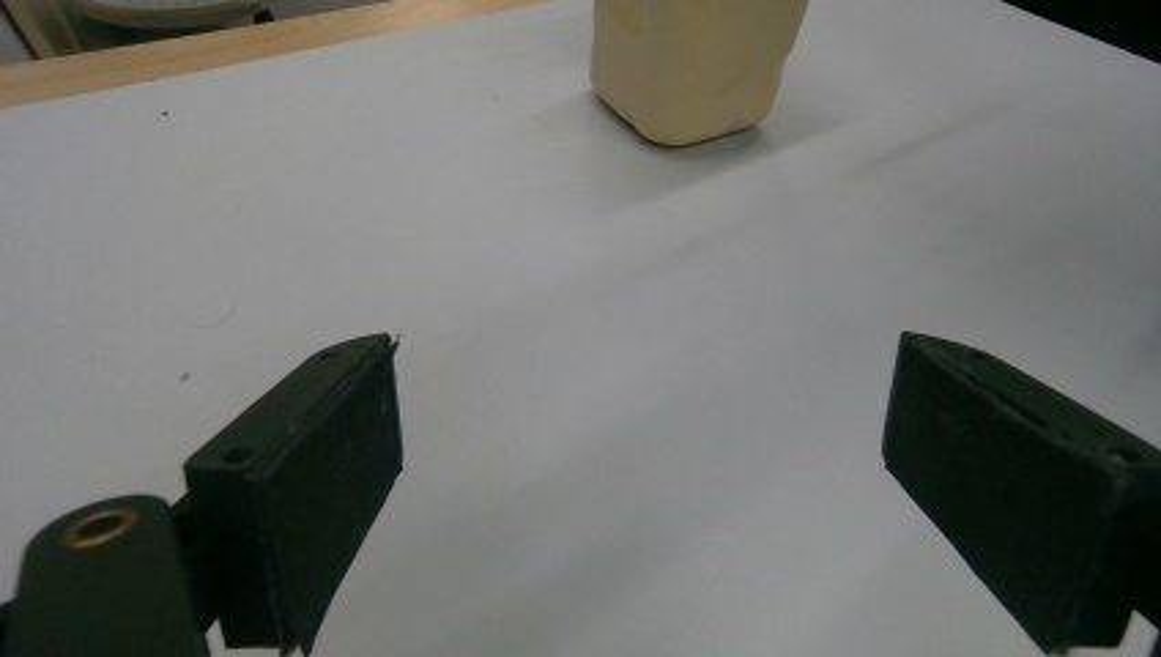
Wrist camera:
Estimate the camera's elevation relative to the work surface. around 16.8 centimetres
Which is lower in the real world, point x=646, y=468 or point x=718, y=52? point x=646, y=468
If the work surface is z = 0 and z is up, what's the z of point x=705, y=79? around 4.1 centimetres
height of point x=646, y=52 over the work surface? around 4.8 centimetres
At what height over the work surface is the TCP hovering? around 7.8 centimetres
